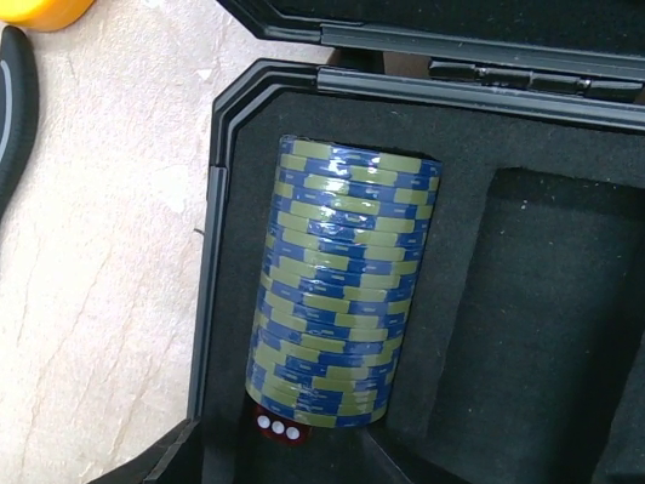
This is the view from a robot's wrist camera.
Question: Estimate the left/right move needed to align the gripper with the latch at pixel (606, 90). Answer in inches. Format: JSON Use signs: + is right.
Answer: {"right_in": 2.8}

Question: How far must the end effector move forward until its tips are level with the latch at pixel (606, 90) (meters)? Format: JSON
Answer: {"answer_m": 0.027}

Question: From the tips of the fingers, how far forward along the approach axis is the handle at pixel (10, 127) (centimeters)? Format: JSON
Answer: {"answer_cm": 10.8}

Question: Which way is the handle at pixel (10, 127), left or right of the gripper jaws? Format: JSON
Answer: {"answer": "left"}

